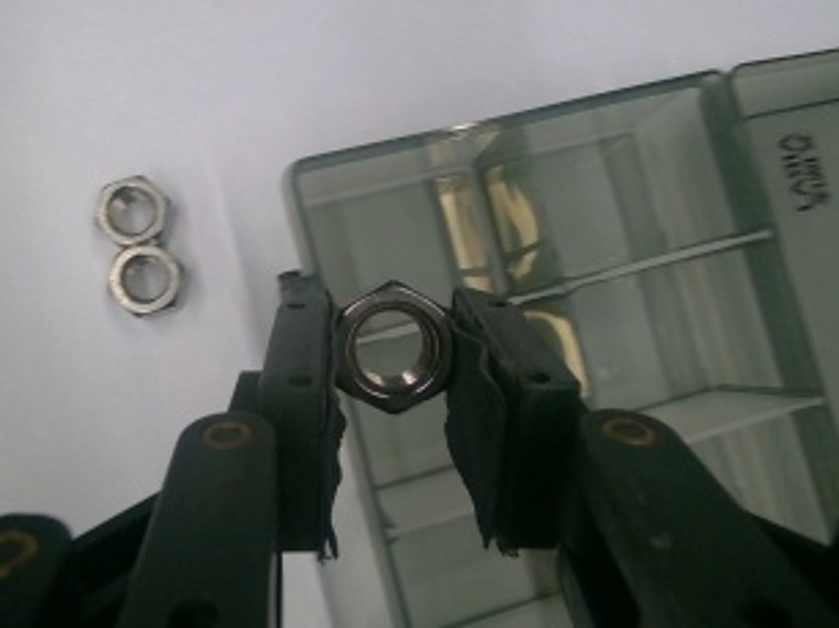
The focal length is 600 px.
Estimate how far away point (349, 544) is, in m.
0.188
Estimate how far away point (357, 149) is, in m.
0.157
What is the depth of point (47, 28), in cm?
18.8
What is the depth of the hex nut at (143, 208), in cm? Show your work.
Real size ≈ 2.2 cm
Edge pixels: (96, 218), (169, 203)
Size in pixels = √((169 - 96)² + (218 - 203)²) = 75 px
Distance = focal length × real size / size in pixels = 600 × 2.2 / 75 = 17.6 cm
